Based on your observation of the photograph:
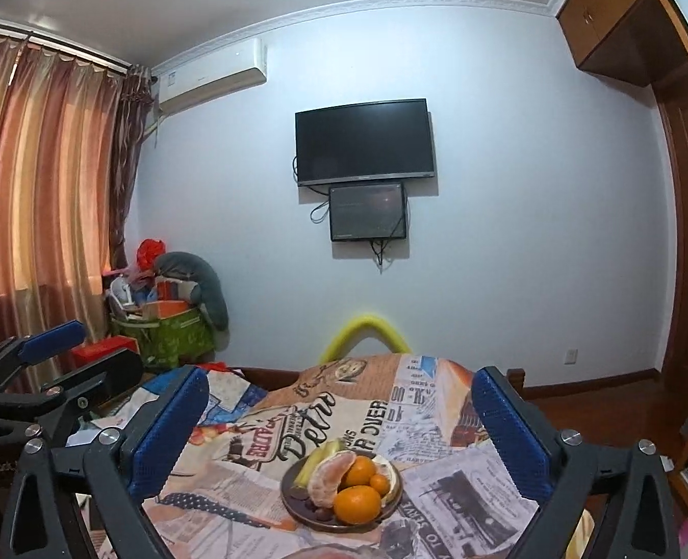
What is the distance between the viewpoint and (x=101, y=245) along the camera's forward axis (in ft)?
5.339

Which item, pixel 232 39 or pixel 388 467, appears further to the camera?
pixel 232 39

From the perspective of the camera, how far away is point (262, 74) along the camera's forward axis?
5.249ft

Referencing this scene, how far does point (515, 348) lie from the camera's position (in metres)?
1.568

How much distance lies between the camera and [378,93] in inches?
60.46

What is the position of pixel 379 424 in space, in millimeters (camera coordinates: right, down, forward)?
(79, 320, 648)

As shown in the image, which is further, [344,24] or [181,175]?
[181,175]

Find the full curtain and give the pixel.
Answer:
(26, 189)

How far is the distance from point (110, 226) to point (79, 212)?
35.2 centimetres

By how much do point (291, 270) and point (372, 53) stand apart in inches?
54.44

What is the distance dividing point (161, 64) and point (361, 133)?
5.876 ft

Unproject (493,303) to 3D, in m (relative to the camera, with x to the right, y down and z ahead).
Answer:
(0.804, 0.126, 1.565)

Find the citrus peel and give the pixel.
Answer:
[391, 475]

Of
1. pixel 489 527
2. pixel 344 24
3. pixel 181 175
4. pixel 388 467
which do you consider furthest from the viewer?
pixel 181 175

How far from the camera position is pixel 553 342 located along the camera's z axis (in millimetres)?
1514

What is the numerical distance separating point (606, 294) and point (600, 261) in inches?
8.26

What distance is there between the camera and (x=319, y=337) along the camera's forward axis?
1.793 metres

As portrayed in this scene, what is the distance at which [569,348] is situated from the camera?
1497mm

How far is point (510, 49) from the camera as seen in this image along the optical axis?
131.5 centimetres
